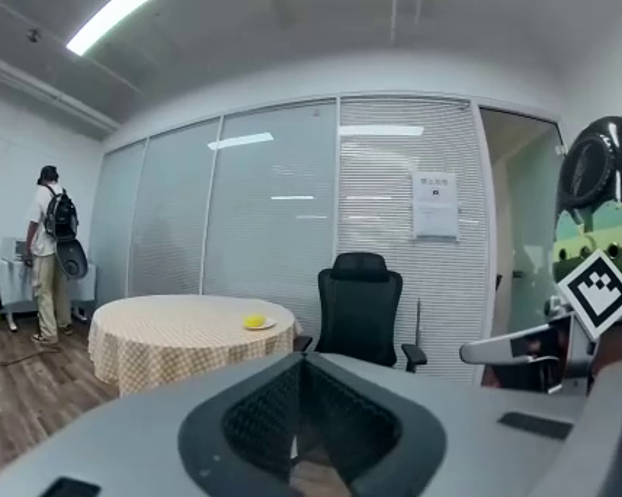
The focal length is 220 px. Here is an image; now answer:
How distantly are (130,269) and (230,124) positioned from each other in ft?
6.00

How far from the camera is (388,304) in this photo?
1256 mm

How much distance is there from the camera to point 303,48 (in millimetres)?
1696

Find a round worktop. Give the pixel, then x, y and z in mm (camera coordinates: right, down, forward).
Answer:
(189, 332), at (-447, 313, 717)

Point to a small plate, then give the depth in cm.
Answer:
(266, 323), 90.6 cm

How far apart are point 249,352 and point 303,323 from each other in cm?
85.6

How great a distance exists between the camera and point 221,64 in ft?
6.15

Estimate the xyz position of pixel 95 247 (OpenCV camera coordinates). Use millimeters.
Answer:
(-2768, -10, 2097)

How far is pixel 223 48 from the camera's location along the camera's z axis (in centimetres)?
188.9

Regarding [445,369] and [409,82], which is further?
[409,82]

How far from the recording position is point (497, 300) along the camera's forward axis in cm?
140.2

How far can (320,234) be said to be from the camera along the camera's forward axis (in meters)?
1.55

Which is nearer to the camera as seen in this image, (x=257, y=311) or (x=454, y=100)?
(x=257, y=311)

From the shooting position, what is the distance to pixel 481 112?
4.558ft

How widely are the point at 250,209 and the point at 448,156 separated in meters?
1.55

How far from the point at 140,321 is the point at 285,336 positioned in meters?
0.61

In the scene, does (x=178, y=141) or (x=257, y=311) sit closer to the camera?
(x=257, y=311)

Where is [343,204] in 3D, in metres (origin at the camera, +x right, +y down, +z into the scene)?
(0.233, -0.313, 1.532)

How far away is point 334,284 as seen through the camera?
135.1 centimetres
